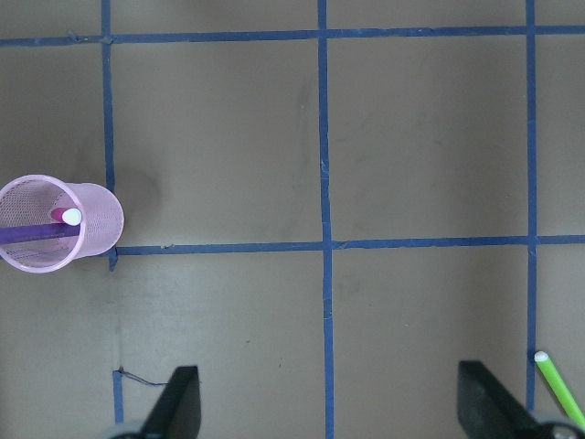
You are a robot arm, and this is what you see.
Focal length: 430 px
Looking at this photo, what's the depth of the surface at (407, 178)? approx. 19.1 inches
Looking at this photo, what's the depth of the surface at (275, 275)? approx. 19.2 inches
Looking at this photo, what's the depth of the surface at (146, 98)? approx. 18.8 inches
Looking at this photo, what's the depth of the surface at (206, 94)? approx. 18.9 inches
